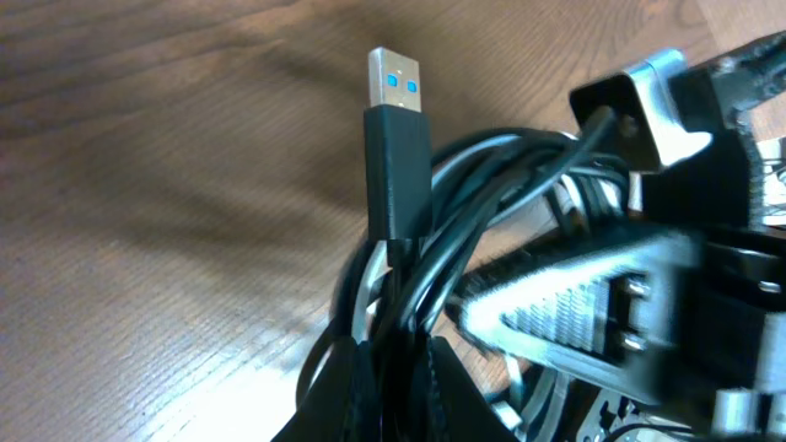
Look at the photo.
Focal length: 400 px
How far away does the black USB plug sit from the point where this was shot in m?
Answer:
approximately 0.095 metres
Hey, how wide's the black USB plug in m?
Answer:
approximately 0.017 metres
Quick question, how long is the black USB plug in m?
Answer:
approximately 0.048 metres
